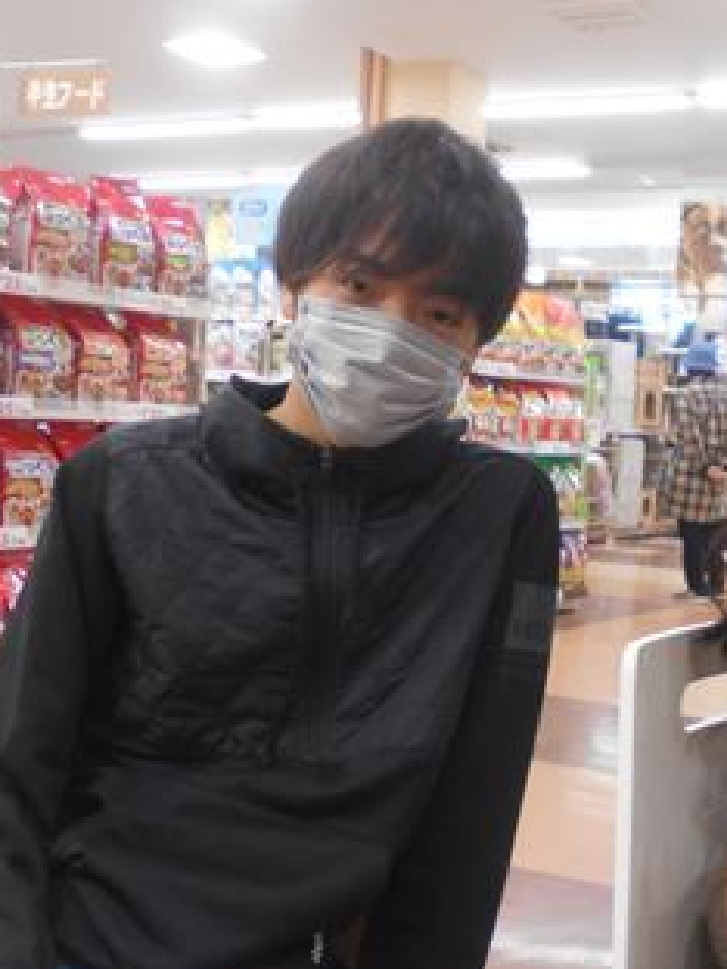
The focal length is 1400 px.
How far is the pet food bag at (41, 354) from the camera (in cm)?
469.4
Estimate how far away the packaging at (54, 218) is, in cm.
464.0
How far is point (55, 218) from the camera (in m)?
4.582
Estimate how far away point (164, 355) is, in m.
5.075
